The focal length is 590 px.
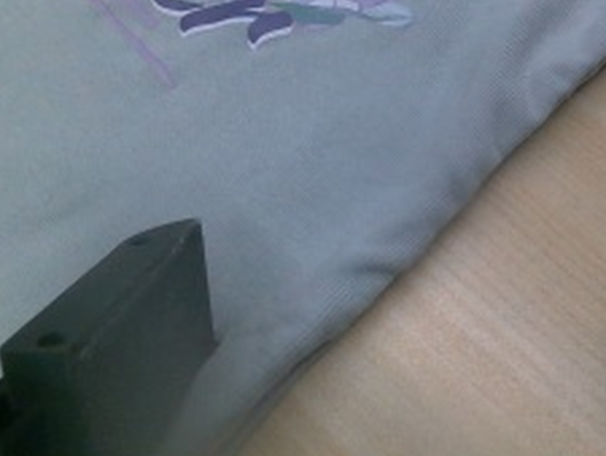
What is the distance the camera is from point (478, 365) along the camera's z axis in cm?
9.6

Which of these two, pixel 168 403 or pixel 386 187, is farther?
pixel 386 187

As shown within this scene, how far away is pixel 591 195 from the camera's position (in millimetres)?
107

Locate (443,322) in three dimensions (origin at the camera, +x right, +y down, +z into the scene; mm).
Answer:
(25, 17, 101)

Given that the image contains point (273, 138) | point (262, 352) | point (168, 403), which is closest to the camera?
point (168, 403)

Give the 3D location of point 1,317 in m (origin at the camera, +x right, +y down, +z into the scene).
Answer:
(-0.053, 0.016, 0.114)

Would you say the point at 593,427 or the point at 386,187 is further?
the point at 386,187

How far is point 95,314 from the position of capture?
67mm

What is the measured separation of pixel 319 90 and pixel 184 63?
1.28 inches

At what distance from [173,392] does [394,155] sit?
0.061 metres

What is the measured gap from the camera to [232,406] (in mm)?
99

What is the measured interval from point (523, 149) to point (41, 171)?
3.88 inches

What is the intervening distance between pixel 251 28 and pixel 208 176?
4.0 cm

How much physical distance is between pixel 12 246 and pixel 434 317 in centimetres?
8.1

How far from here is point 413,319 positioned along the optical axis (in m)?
0.102

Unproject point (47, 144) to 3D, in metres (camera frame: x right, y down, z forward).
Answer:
(-0.053, -0.018, 0.131)

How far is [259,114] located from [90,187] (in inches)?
1.44

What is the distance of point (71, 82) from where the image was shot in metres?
0.139

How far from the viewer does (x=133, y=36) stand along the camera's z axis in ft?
0.468

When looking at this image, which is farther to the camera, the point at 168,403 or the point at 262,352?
the point at 262,352

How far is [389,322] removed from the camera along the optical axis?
0.102 m

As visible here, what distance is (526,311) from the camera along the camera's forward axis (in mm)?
99

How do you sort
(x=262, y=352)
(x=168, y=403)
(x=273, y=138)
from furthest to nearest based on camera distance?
(x=273, y=138)
(x=262, y=352)
(x=168, y=403)
